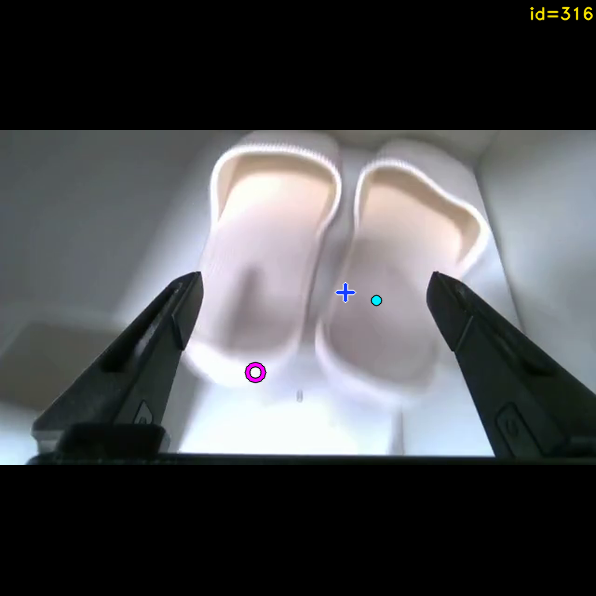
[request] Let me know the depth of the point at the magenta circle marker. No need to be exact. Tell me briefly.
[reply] Somewhere near 0.18 metres.
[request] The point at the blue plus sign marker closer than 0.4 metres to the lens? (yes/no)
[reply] Yes.
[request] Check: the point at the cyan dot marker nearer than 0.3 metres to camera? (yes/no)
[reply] Yes.
